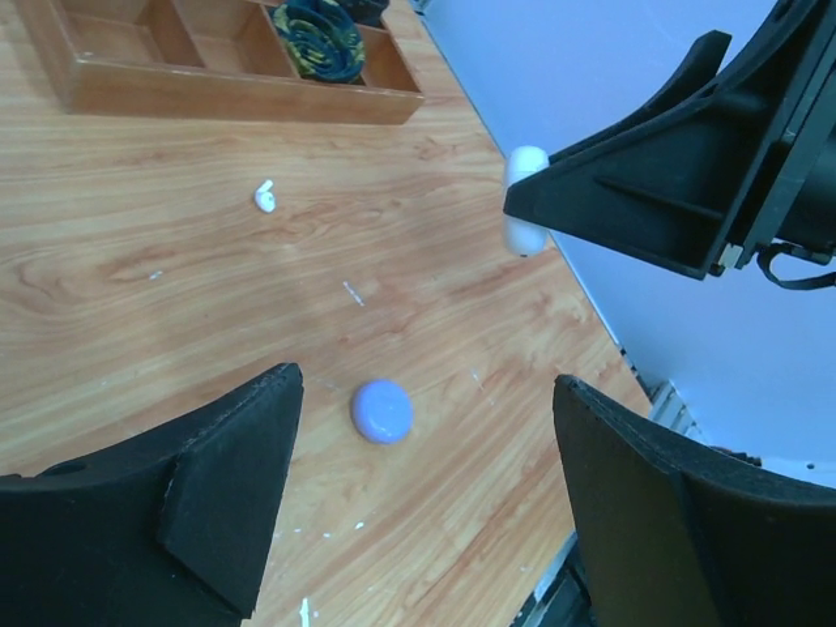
the round pale purple case seen at (382,405) grip opening: 0.047 m
measured depth of the white earbud seen at (527,238): 0.221 m
